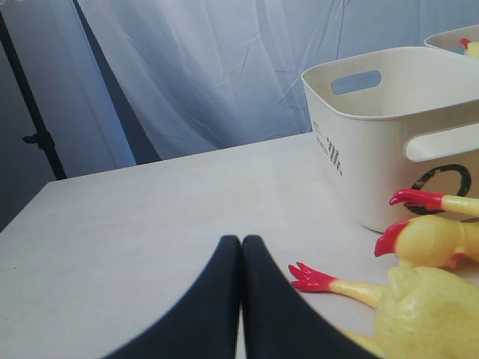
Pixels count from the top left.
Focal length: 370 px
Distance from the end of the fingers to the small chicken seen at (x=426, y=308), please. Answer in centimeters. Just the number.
18

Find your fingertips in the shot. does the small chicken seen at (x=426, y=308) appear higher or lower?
lower

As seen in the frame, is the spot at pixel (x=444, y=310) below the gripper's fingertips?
yes

